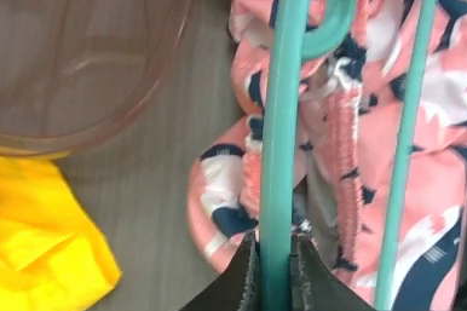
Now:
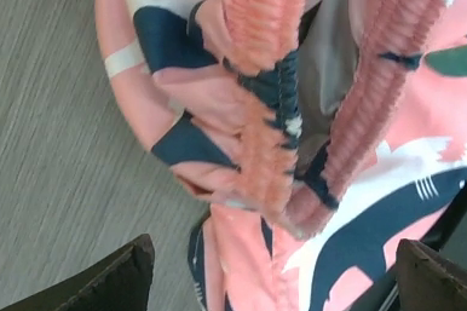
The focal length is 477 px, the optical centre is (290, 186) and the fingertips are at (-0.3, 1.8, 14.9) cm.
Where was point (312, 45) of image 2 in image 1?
[311, 196]
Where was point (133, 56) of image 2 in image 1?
[219, 240]
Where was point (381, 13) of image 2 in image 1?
[331, 160]
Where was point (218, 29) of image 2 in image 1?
[251, 200]
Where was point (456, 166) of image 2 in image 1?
[446, 230]
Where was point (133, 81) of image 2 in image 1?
[223, 252]
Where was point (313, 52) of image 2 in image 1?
[313, 199]
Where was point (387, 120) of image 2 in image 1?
[359, 208]
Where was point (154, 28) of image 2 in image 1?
[223, 218]
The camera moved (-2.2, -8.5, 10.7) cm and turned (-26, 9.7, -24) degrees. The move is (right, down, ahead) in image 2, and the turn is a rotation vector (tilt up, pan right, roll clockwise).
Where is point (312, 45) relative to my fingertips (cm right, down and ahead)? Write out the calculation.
Match in image 1: (311, 196)
Lens distortion: small
Corrected for the turn = (311, 196) rotated by (26, -9.7, 24) degrees = (271, -38)
Shift in y = -38 - 45 = -83 px
Pixels from centre = -38 - 186 = -224 px
Depth = (focal length × move down - pixels from centre × move ahead) / shift = (477 × (-8.5) - (-224) × 10.7) / (-83) = (-4054.5 - (-2396.8)) / (-83) = -1657.7 / (-83) = 20.0 cm
Right of the camera = (x - centre x) × depth / focal length = (312 - 290) × 20.0 / 477 = 0.9 cm
Down from the camera = (y - centre y) × depth / focal length = (45 - 186) × 20.0 / 477 = -5.9 cm
From the fingertips = (right, down, depth) - fingertips = (0.9, -5.9, 20.0) - (-0.3, 1.8, 14.9) = (1.2, -7.7, 5.1) cm
Is that point where the fingertips would close? no
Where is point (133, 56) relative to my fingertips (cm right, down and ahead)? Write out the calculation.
Match in image 1: (219, 240)
Lens distortion: small
Corrected for the turn = (219, 240) rotated by (26, -9.7, 24) degrees = (157, -37)
Shift in y = -37 - 56 = -93 px
Pixels from centre = -37 - 186 = -223 px
Depth = (focal length × move down - pixels from centre × move ahead) / shift = (477 × (-8.5) - (-223) × 10.7) / (-93) = (-4054.5 - (-2386.1)) / (-93) = -1668.4 / (-93) = 17.9 cm
Right of the camera = (x - centre x) × depth / focal length = (133 - 290) × 17.9 / 477 = -5.9 cm
Down from the camera = (y - centre y) × depth / focal length = (56 - 186) × 17.9 / 477 = -4.9 cm
From the fingertips = (right, down, depth) - fingertips = (-5.9, -4.9, 17.9) - (-0.3, 1.8, 14.9) = (-5.6, -6.7, 3.0) cm
Is that point where the fingertips would close? no
